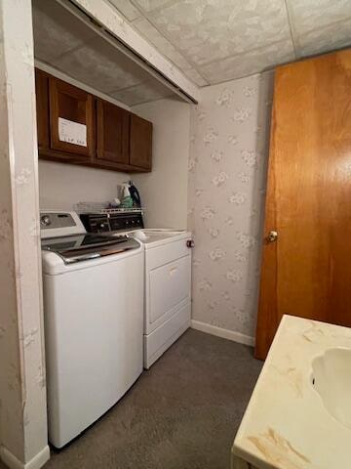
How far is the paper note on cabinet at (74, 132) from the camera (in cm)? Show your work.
Endpoints: (57, 128), (87, 136)
Physical size ≈ 19.2 cm
Size in pixels = √((87 − 57)² + (136 − 128)²) = 31 px
Focal length ≈ 240 px
Distance = focal length × physical size ÷ size in pixels = 240 × 19.2 ÷ 31 = 148.6 cm
